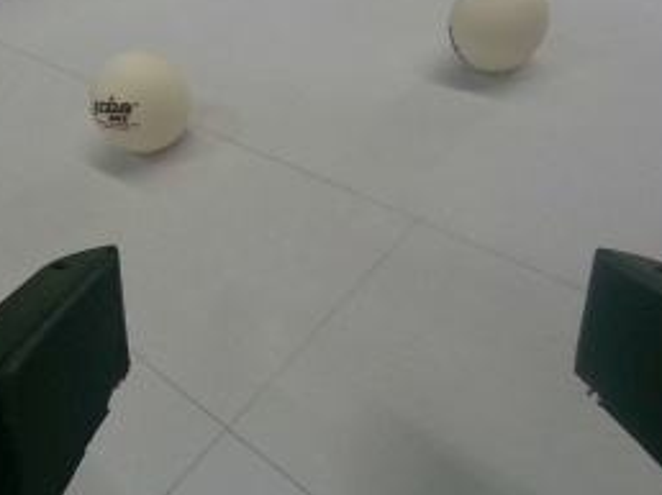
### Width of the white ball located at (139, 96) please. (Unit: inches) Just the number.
1.4

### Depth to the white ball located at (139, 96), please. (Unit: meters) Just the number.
0.208

